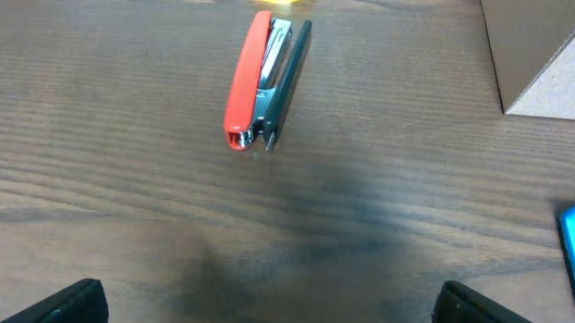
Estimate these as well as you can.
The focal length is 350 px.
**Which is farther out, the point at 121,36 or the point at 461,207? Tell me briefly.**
The more distant is the point at 121,36.

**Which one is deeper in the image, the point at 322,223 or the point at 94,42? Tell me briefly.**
The point at 94,42, it's more distant.

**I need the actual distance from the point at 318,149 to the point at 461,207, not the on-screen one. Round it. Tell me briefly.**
I get 8 cm.

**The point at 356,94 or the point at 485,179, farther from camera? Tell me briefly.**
That would be the point at 356,94.

